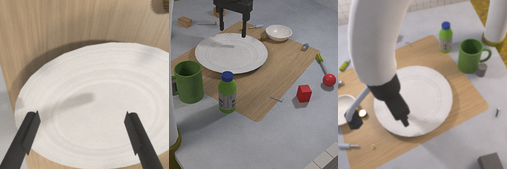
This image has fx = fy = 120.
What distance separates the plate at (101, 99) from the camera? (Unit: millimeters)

The depth of the plate at (101, 99) is 174 millimetres.

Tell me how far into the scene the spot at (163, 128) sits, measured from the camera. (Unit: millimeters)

Along the camera's viewing axis, the spot at (163, 128) is 199 millimetres out.

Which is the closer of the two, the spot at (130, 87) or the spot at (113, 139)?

Of the spot at (130, 87) and the spot at (113, 139), the shallower in depth is the spot at (130, 87).

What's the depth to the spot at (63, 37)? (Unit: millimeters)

By my estimate, the spot at (63, 37) is 131 millimetres from the camera.

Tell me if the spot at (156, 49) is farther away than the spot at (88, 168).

no

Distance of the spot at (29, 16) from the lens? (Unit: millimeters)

The spot at (29, 16) sits 120 millimetres from the camera.

